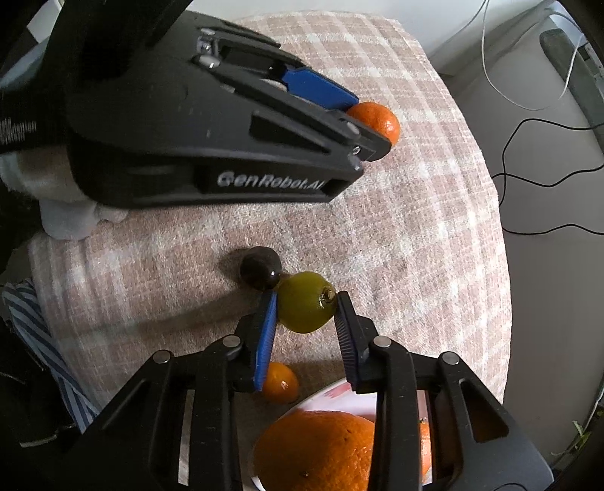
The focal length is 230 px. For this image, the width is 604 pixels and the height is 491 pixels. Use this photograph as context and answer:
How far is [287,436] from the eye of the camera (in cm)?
7.4

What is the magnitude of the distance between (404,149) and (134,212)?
19.6 cm

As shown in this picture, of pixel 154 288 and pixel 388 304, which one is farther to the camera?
pixel 388 304

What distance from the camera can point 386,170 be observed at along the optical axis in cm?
15.3

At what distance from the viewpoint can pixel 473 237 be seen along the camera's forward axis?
6.40 inches

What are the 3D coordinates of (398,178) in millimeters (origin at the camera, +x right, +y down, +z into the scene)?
(68, -43, 154)

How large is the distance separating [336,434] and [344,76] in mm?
226

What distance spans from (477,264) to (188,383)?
8.67 inches

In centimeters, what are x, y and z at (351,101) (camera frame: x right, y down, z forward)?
(3.1, -8.8, 12.8)

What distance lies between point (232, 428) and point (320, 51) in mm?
240

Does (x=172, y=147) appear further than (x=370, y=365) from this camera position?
No

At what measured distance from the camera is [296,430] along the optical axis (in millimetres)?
76

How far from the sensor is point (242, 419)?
4.80 inches

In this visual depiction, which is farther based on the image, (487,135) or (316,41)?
(487,135)

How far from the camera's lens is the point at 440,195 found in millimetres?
158

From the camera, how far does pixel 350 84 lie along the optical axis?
0.153m

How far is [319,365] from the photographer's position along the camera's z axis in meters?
0.136
